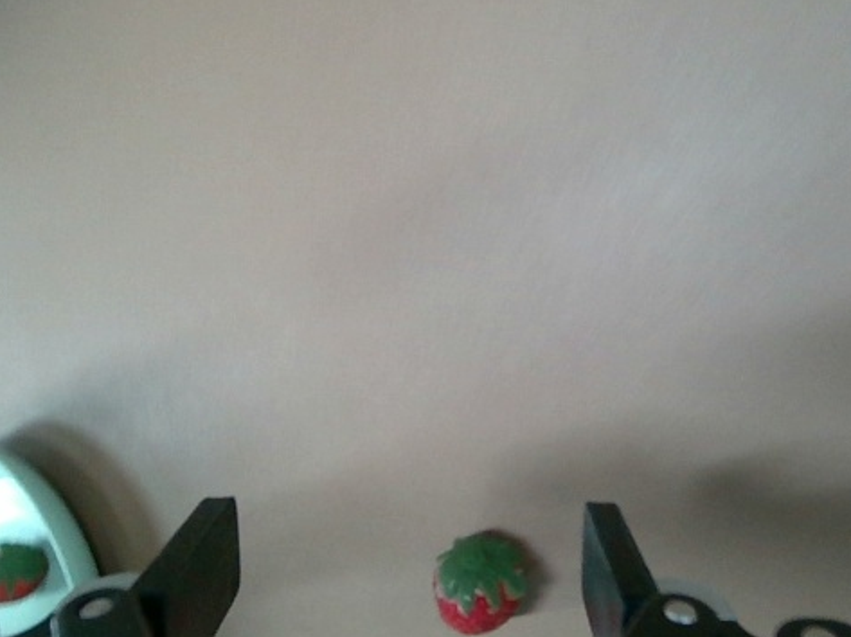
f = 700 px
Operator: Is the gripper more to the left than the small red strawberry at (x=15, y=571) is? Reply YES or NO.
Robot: NO.
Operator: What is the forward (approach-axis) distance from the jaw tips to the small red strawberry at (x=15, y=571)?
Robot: Around 19.3 cm.
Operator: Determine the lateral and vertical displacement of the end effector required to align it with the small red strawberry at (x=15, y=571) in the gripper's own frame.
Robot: Left: 22.6 cm, then down: 12.3 cm.
